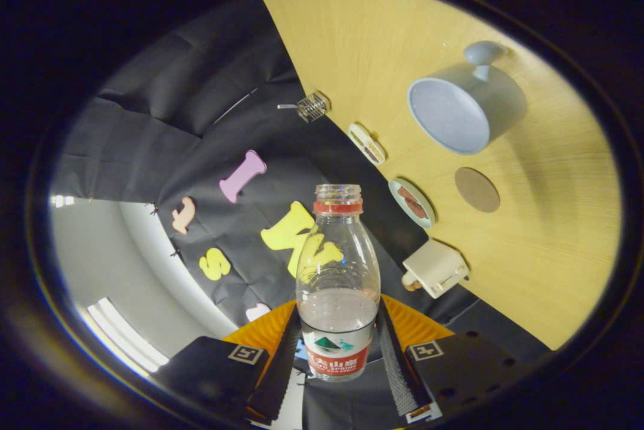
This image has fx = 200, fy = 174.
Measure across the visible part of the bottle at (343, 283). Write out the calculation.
Actual span: about 5.1 cm
Edges: (296, 283), (380, 283)
Span in pixels = 380 - 296 = 84 px
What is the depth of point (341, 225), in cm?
10.9
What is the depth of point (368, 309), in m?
0.108
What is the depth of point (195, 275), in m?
1.123
